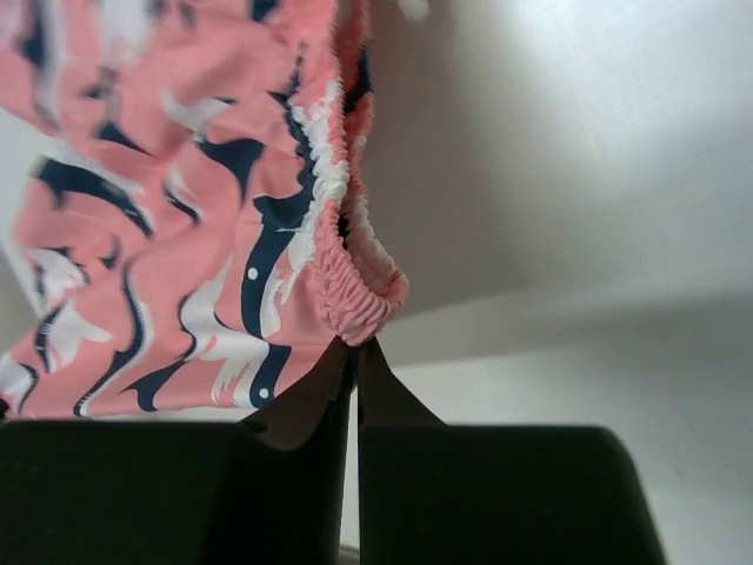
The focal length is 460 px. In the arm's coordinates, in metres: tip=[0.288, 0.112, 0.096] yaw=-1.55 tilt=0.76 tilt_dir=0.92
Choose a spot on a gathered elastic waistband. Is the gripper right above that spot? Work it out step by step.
Gathered elastic waistband: pixel (365, 294)
Where the gripper would land: (478, 260)
Error right in the image ≈ 0.010 m, ignoring height (the point only appears left of the landing spot because of the viewpoint)
Error up in the image ≈ 0.024 m, ignoring height (the point only appears below the landing spot because of the viewpoint)
Image right, in the arm's axes = (cos(yaw), sin(yaw)) = (cos(-1.55), sin(-1.55)) = (0.021, -1.000)
Image up, in the arm's axes = (-sin(yaw), cos(yaw)) = (1.000, 0.021)
Move = error right × image right + error up × image up = 0.010 × (0.021, -1.000) + 0.024 × (1.000, 0.021) = (0.024, -0.009) m
Target = tip + move = (0.288, 0.112) + (0.024, -0.009) = (0.312, 0.103) m
Length of the move = √(0.024² + (-0.009)²) = 0.026 m
Lined up (within 0.02 m)? 0.026 ≥ 0.02, so no
